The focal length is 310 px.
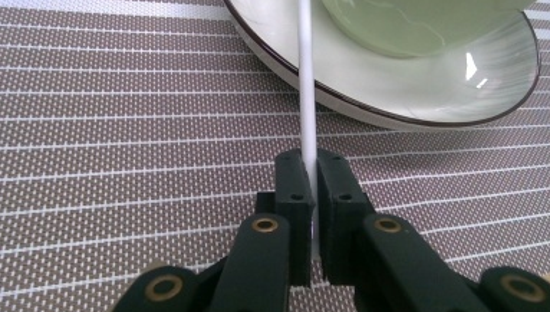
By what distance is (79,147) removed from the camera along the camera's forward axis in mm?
121

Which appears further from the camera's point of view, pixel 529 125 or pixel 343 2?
pixel 529 125

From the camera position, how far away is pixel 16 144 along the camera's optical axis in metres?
0.117

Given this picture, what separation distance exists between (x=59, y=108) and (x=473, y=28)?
17.8 cm

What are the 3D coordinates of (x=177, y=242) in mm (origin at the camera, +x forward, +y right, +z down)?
(112, -35, 31)

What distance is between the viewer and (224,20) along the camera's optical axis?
0.171 m

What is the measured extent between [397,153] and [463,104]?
0.150 ft

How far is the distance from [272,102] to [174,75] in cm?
4.8

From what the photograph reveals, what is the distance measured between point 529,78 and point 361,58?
8.3 cm

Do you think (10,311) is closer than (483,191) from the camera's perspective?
Yes

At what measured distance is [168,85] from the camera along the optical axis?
14.3cm

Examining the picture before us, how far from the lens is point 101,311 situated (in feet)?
0.322

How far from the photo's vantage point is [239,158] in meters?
0.133

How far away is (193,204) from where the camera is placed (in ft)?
0.393

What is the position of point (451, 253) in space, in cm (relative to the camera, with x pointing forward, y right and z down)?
(13.2, 7.5, 4.2)

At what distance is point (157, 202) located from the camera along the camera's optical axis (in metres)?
0.117

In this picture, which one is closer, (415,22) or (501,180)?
(415,22)

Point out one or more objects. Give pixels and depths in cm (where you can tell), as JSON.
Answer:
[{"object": "thin white stick", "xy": [305, 94]}, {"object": "white plate", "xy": [418, 102], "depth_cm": 16.0}, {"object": "striped mat", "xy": [102, 145], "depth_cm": 12.3}, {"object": "green bowl", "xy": [418, 20], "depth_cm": 13.3}]
